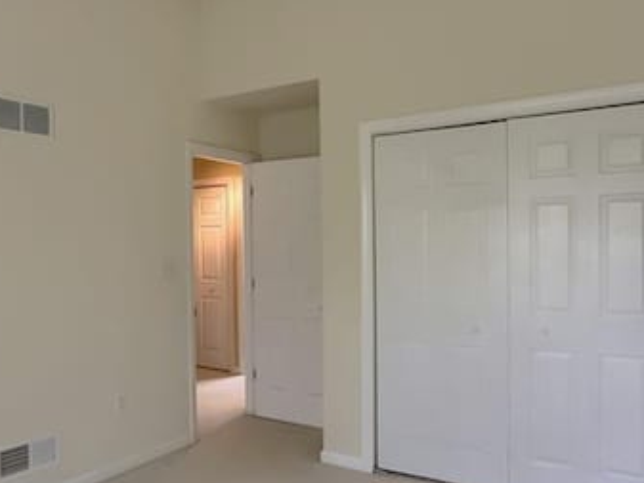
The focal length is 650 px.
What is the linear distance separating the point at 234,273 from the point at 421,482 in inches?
133

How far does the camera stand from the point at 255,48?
418cm

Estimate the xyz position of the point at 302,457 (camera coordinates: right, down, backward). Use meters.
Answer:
(-0.13, 1.38, -4.08)

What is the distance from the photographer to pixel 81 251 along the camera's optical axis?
3.53 meters

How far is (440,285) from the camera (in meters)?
3.67

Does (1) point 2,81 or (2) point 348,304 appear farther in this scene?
(2) point 348,304

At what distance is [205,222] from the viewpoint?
265 inches

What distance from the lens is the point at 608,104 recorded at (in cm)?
325

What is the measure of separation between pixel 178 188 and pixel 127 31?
3.35ft

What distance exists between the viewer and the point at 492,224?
11.6 feet

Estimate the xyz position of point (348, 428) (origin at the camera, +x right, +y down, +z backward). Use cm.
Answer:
(15, 114, -392)

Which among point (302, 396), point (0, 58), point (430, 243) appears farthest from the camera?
point (302, 396)

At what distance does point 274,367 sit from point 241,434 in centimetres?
62

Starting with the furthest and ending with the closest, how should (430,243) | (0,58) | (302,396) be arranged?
1. (302,396)
2. (430,243)
3. (0,58)

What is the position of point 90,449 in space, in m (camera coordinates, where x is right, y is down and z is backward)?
(-1.33, 1.20, -3.55)

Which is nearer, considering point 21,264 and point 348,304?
point 21,264

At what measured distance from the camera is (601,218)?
3.26 m

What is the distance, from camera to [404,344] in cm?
378

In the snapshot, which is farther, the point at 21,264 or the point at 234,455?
the point at 234,455

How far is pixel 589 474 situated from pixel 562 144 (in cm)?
163

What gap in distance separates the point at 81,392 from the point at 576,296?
267 cm

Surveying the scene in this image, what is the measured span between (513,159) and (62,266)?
2.46 meters

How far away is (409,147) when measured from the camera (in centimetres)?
374
